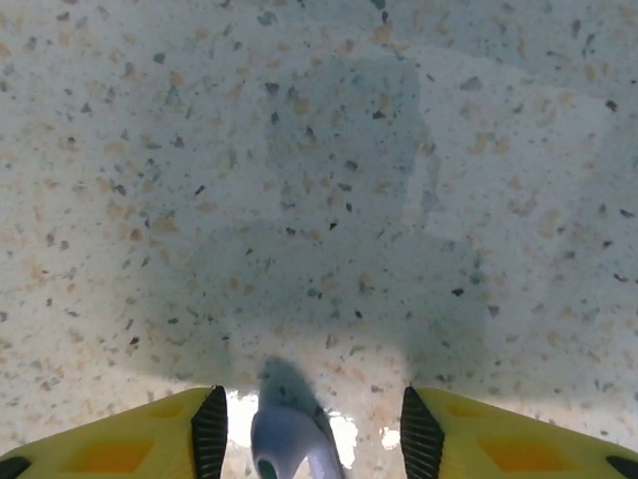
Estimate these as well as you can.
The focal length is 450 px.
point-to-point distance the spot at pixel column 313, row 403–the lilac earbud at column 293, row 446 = 1.2 centimeters
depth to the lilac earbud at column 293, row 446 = 9.1 centimeters
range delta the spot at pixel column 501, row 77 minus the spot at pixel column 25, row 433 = -2.4 centimeters
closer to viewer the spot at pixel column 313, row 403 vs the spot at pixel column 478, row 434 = The spot at pixel column 478, row 434
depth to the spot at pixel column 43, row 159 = 9.0 centimeters
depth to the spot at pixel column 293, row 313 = 9.6 centimeters
